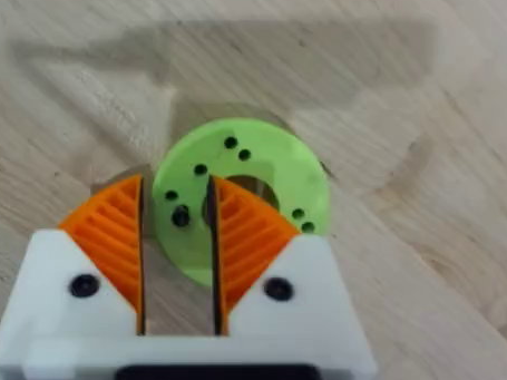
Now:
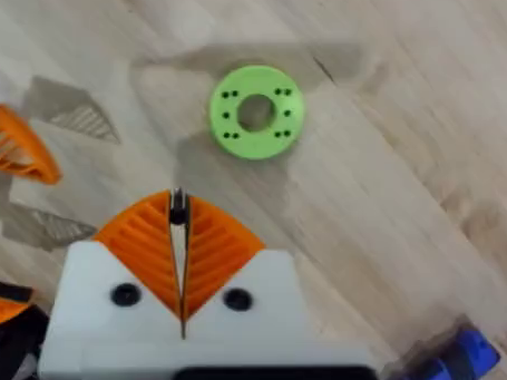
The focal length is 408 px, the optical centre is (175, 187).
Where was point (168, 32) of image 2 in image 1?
[22, 111]
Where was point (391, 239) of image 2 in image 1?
out of view
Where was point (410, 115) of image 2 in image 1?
[474, 223]
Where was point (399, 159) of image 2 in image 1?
[460, 298]
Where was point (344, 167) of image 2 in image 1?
[366, 318]
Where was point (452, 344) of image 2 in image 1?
out of view
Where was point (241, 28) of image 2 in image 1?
[155, 94]
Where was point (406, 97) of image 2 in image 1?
[465, 194]
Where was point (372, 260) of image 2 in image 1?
out of view
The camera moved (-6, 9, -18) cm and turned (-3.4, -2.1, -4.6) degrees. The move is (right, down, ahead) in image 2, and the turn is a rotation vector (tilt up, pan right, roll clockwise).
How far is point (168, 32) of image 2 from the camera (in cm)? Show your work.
Match in image 1: (22, 111)
Lens distortion: small
Corrected for the turn = (22, 111) rotated by (3.4, 2.1, 4.6) degrees = (44, 75)
Parallax in x = 44 - 168 = -124 px
Pixels from centre = 44 - 175 = -131 px
Depth = (focal length * move right - pixels from centre * move ahead) / parallax = (408 * (-6) - (-131) * (-18)) / (-124) = (-2448 - 2358) / (-124) = -4806 / (-124) = 38.8 cm
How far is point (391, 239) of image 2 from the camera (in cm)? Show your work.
Match in image 1: out of view, so can't triangulate
Depth ≈ 43.2 cm
